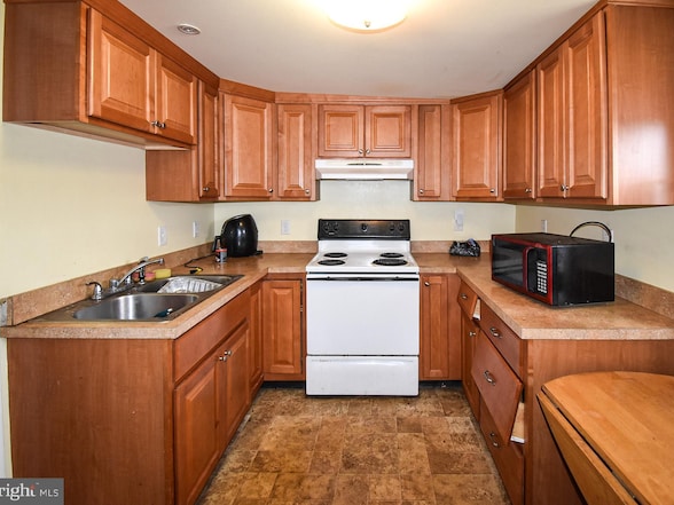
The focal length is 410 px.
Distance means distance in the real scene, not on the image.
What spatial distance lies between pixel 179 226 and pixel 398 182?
5.88 ft

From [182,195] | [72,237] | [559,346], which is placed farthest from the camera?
[182,195]

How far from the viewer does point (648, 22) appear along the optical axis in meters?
1.60

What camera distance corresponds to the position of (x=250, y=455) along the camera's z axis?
89.3 inches

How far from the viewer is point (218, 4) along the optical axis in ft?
5.78

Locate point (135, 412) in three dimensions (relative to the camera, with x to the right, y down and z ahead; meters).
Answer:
(-0.76, 0.60, 1.56)

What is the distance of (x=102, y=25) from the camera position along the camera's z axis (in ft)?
5.46

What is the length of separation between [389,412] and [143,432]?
63.6 inches

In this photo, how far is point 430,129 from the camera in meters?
3.16

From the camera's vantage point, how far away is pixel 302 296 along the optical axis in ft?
9.64

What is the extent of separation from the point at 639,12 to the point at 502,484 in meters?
2.18

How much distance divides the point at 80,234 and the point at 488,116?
267 cm

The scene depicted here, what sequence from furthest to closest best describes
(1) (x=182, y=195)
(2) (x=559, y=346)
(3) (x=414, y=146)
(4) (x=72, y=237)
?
(3) (x=414, y=146)
(1) (x=182, y=195)
(4) (x=72, y=237)
(2) (x=559, y=346)

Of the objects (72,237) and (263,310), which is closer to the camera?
(72,237)

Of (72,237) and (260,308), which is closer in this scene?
(72,237)

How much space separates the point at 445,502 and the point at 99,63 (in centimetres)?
240

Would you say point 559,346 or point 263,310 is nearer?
point 559,346

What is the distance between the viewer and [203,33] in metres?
2.07

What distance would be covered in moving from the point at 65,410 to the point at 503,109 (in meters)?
3.02

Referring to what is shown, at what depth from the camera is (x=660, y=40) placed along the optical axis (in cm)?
160

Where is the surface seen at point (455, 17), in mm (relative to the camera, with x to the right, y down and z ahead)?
(538, -1063, 1836)

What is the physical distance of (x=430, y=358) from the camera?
296 cm

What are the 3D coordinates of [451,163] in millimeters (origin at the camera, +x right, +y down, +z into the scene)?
(891, -697, 3163)
